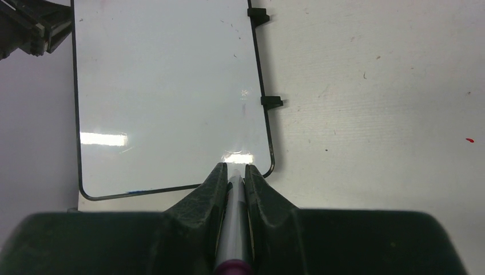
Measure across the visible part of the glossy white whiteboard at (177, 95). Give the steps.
Physical size ≈ 29.1 cm
Edges: (77, 100), (261, 91)
Size in the image = √((261 − 77)² + (100 − 91)²) = 184 px
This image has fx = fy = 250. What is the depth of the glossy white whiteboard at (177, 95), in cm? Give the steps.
Depth = focal length × physical size ÷ size in the image = 250 × 29.1 ÷ 184 = 39.5 cm
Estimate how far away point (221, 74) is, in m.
0.397
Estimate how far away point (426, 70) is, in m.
0.300
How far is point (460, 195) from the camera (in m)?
0.277
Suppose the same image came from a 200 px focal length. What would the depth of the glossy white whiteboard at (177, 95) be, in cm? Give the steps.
Depth = focal length × physical size ÷ size in the image = 200 × 29.1 ÷ 184 = 31.6 cm
